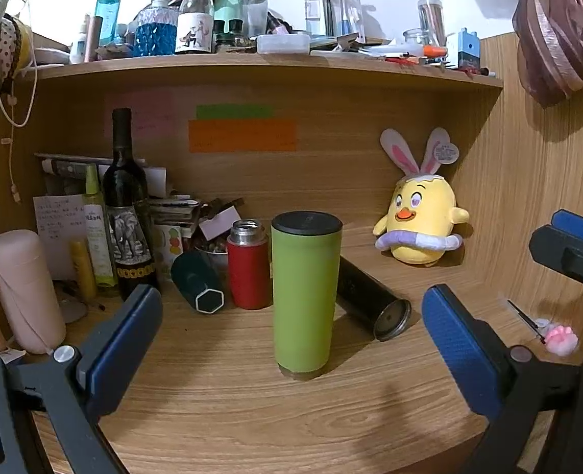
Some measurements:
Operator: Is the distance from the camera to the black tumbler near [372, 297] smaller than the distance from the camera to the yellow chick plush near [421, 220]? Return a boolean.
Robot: True
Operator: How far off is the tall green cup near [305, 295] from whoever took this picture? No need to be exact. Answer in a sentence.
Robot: The depth of the tall green cup near [305, 295] is 29 cm.
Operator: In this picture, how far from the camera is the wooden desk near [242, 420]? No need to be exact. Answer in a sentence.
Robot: The distance from the camera to the wooden desk near [242, 420] is 27 cm.
